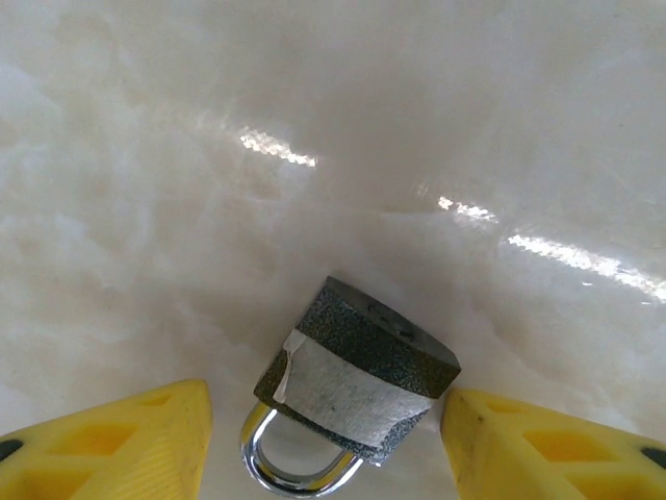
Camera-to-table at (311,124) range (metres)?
0.079
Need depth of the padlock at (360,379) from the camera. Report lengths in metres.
0.079
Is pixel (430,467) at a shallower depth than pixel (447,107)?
No.
